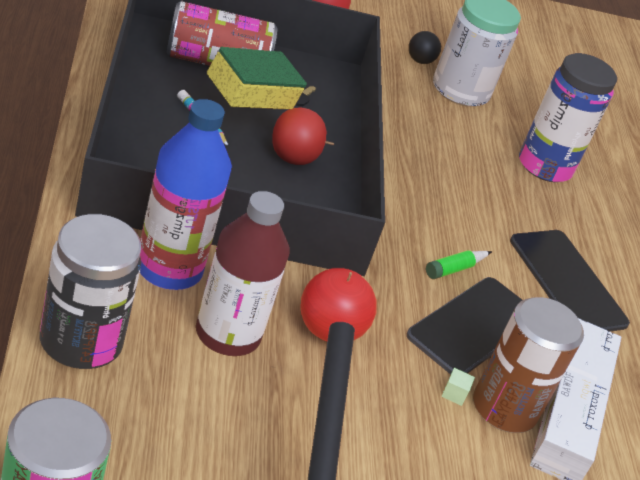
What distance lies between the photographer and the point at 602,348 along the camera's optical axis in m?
1.23

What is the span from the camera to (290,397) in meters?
1.13

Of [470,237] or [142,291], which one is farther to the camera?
[470,237]

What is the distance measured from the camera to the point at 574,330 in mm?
1111

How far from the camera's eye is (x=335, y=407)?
985mm

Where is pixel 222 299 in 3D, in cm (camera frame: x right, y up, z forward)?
(-8.7, -5.3, 111.0)

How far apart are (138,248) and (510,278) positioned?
1.533 feet

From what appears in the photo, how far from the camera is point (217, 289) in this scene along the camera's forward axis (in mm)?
1110

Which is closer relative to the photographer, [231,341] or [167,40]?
[231,341]

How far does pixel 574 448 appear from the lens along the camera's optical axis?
111.8cm

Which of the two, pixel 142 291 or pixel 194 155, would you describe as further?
pixel 142 291

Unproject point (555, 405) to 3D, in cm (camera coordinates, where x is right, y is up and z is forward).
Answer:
(21.8, -15.3, 115.3)

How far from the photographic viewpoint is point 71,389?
107.3cm

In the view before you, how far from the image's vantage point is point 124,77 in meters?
1.43

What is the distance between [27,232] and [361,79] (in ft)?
2.65

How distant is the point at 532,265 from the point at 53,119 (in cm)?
127.3
